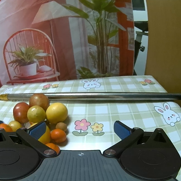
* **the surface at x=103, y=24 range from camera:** 51 cm
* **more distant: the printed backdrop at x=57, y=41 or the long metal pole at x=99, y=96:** The printed backdrop
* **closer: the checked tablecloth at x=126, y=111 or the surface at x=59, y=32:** The checked tablecloth at x=126, y=111
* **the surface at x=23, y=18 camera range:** 42 cm
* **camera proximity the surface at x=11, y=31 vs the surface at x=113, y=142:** The surface at x=113, y=142
